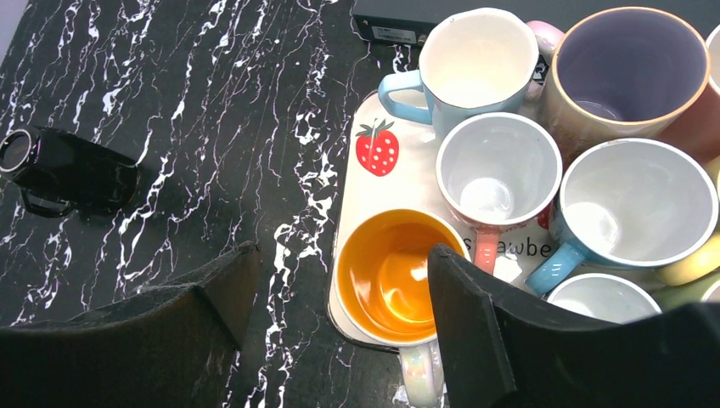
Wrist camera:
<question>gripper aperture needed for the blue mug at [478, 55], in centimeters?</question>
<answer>10.9 cm</answer>
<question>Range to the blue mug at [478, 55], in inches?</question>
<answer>10.3 in</answer>
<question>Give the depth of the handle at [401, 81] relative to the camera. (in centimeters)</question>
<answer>28.6 cm</answer>
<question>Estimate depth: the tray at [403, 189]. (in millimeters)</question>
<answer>369 mm</answer>
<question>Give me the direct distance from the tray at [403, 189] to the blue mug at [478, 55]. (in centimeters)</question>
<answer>14.6 cm</answer>
